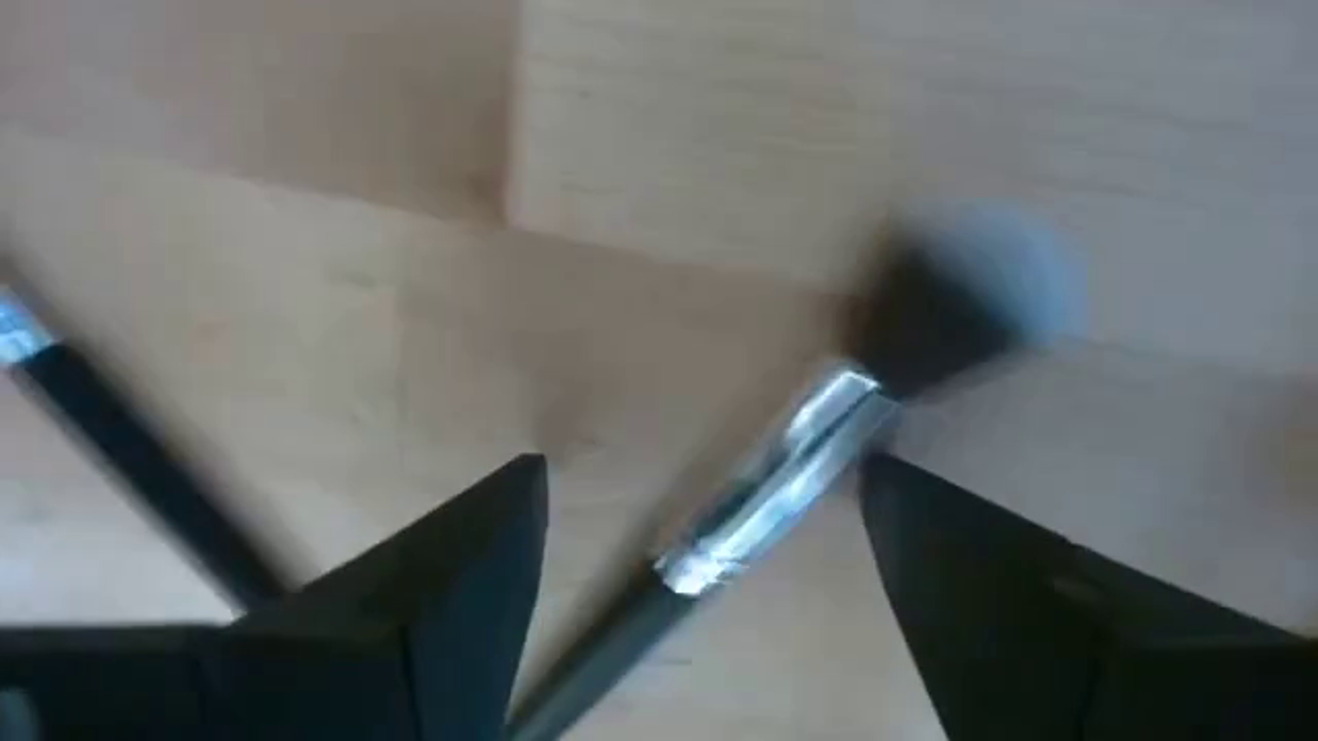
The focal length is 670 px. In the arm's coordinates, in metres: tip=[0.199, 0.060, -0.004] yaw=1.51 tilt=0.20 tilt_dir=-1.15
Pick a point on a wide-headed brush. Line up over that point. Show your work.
Wide-headed brush: pixel (793, 484)
Where the gripper would land: (722, 480)
Error right in the image ≈ 0.012 m
Error up in the image ≈ 0.001 m
Image right, in the arm's axes = (cos(yaw), sin(yaw)) = (cos(1.51), sin(1.51)) = (0.061, 0.998)
Image up, in the arm's axes = (-sin(yaw), cos(yaw)) = (-0.998, 0.061)
Move = error right · image right + error up · image up = 0.012 · (0.061, 0.998) + 0.001 · (-0.998, 0.061) = (0.000, 0.012) m
Goal = tip + move = (0.199, 0.060) + (0.000, 0.012) = (0.199, 0.072) m
Distance to move = √(0.000² + 0.012²) = 0.012 m
Lined up before moving (within 0.02 m)? 0.012 < 0.02, so yes
